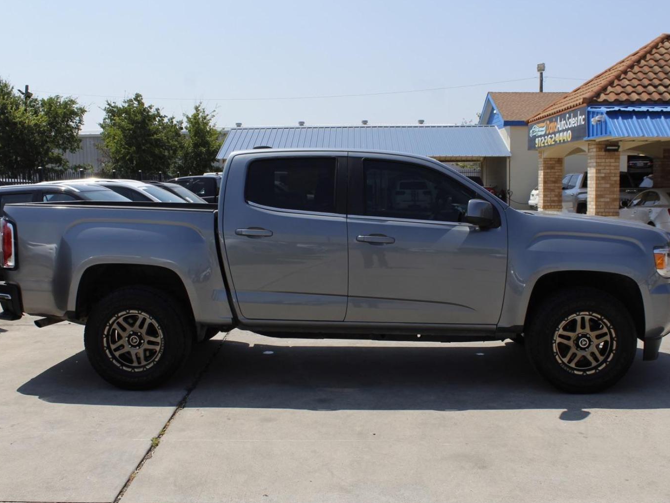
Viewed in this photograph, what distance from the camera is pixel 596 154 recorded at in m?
17.1

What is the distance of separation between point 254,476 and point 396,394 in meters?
1.92

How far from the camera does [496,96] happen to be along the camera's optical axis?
37.3 m

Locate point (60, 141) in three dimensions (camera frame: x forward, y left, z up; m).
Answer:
(39.08, 14.96, 6.00)

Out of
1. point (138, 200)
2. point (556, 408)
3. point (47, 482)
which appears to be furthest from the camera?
point (138, 200)

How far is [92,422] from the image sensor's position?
524 cm

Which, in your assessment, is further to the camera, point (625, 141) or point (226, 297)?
point (625, 141)

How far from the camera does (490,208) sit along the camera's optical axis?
18.3ft

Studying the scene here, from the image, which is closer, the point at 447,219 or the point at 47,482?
the point at 47,482

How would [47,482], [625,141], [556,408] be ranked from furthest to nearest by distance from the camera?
1. [625,141]
2. [556,408]
3. [47,482]

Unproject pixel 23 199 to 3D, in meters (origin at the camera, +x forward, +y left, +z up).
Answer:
(11.05, 4.80, 0.80)

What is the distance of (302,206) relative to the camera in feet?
19.4

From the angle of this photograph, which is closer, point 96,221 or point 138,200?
point 96,221

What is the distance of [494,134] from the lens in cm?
3446

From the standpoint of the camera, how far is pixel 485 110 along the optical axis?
38293 mm

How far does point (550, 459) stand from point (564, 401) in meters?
1.27

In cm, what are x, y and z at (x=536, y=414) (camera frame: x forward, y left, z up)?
(541, -152, -123)

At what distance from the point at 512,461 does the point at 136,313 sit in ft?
10.4

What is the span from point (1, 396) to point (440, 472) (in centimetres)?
370

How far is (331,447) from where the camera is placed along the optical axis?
4751 mm

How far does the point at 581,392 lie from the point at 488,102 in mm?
33526

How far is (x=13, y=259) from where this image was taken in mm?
6004

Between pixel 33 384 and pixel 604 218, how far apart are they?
5.16 meters
